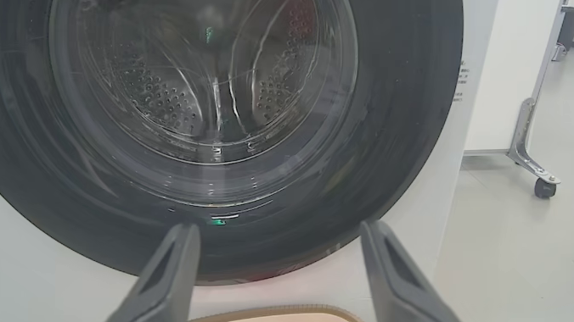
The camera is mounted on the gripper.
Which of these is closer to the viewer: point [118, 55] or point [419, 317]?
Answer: Point [419, 317].
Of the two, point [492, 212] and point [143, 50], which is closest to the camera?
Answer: Point [143, 50].
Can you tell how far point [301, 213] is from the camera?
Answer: 44.5 cm.
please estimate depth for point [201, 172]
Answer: 48.1 cm.
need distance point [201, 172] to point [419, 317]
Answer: 42.5 cm.
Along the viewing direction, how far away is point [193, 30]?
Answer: 42.6 cm.
